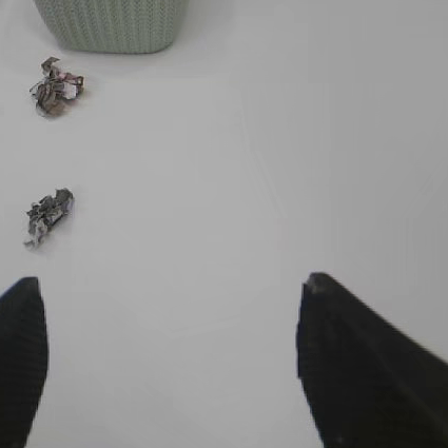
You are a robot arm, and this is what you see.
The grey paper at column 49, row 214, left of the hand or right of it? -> left
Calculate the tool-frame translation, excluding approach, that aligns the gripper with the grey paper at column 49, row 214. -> 0.086 m left / 0.108 m down
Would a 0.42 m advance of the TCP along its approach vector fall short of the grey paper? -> no
